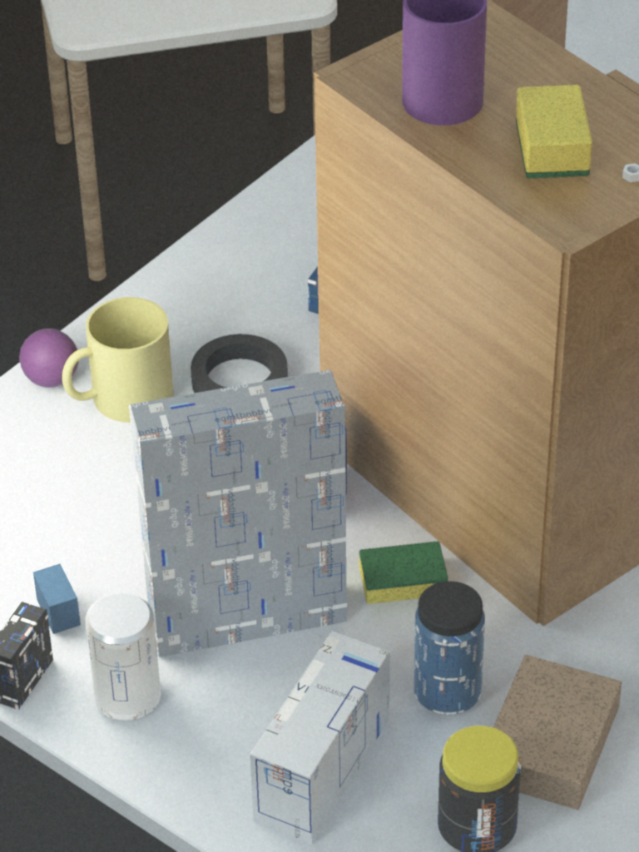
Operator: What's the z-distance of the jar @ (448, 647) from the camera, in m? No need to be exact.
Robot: 2.4
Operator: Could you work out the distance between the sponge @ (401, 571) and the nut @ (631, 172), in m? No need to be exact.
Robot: 0.5
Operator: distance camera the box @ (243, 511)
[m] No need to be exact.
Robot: 2.4
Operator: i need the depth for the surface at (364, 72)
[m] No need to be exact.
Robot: 2.4
